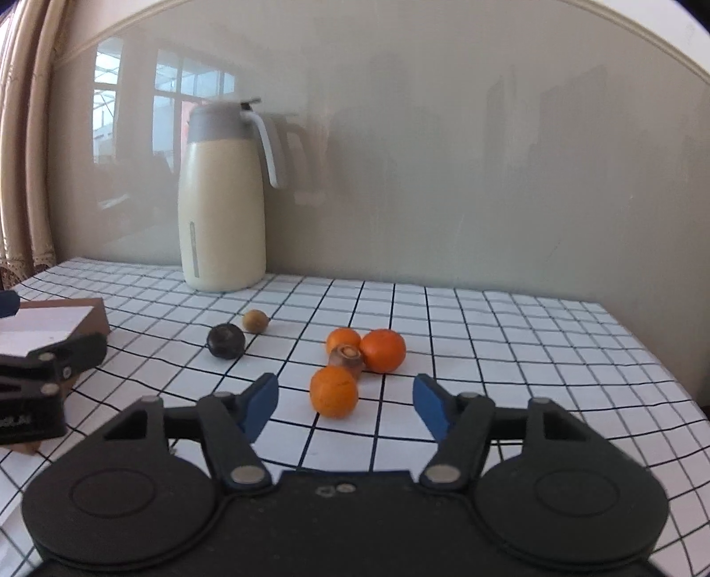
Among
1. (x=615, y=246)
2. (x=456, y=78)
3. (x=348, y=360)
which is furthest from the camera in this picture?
(x=615, y=246)

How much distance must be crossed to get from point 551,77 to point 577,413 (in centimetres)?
48.4

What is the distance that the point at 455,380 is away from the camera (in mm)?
295

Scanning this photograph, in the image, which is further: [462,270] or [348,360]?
[462,270]

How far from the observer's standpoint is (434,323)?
0.398m

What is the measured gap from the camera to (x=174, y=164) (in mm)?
507

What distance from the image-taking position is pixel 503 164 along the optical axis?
432 millimetres

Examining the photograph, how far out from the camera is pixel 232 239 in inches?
17.03

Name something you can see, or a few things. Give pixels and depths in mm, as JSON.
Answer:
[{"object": "dark round fruit", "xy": [225, 341], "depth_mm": 305}, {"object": "small tan fruit", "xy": [255, 321], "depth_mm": 350}]

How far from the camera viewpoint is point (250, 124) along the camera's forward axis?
404 mm

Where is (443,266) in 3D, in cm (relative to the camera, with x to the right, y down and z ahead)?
(15.0, -5.7, 50.9)

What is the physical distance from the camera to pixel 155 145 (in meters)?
0.498

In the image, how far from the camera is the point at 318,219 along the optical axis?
51.1cm

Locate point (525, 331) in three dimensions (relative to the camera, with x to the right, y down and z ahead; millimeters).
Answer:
(227, 38, 382)

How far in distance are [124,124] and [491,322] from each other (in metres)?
0.756

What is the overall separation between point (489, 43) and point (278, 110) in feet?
1.163

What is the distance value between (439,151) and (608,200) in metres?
0.310

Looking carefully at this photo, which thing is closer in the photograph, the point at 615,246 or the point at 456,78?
the point at 456,78
